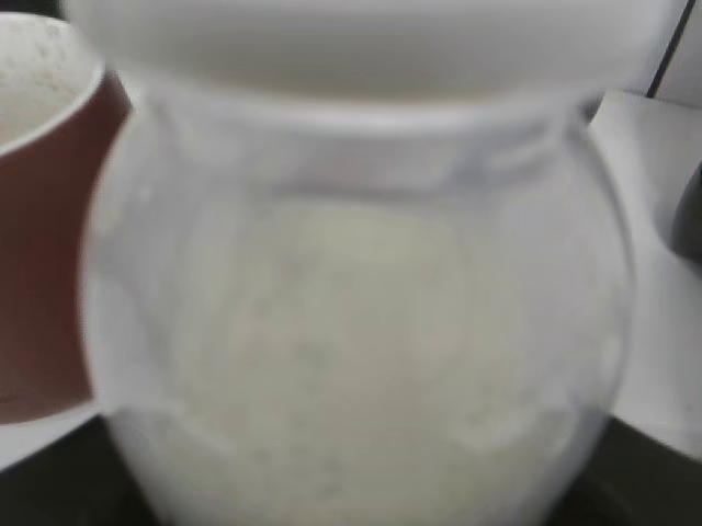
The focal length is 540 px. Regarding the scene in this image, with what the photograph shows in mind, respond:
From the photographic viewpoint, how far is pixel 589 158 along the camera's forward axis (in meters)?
0.244

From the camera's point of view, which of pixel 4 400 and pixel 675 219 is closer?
pixel 4 400

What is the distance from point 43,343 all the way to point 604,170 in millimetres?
221

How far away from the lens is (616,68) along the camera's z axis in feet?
0.950

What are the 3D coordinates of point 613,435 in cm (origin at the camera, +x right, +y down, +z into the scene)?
(3.5, 2.6, 7.3)

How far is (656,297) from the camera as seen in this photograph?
187mm

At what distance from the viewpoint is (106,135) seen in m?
0.121

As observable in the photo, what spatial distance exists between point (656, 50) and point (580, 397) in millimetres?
204

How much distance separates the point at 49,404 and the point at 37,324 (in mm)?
32

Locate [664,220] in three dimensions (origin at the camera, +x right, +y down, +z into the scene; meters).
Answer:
(0.123, -0.009, 0.215)

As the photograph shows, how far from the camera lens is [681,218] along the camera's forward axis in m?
0.198

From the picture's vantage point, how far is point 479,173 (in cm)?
23.2

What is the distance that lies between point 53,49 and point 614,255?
0.195 metres

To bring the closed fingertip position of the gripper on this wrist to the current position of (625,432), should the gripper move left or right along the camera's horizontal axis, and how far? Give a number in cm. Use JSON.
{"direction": "right", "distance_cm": 3.8}

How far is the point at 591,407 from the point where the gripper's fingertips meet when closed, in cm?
8.2

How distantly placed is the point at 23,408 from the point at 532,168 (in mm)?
203

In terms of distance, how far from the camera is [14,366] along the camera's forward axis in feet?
0.415

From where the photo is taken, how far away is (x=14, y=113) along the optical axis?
0.160 metres

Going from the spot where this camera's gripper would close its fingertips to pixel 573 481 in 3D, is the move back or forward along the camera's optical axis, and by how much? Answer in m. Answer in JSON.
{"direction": "back", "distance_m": 0.060}

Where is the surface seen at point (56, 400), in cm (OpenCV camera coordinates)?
(-7.7, 4.1, 14.1)

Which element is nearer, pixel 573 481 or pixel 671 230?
pixel 573 481

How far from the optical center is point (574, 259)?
0.200 meters

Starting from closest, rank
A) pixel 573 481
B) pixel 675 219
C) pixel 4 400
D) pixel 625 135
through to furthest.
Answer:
pixel 573 481, pixel 4 400, pixel 675 219, pixel 625 135

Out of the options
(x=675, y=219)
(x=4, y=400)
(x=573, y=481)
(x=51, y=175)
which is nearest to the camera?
(x=573, y=481)

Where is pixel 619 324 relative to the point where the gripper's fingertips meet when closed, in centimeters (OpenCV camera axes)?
(8.9, 0.2, 5.9)

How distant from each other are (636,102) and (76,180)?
0.883 feet

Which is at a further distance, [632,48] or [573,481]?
[632,48]
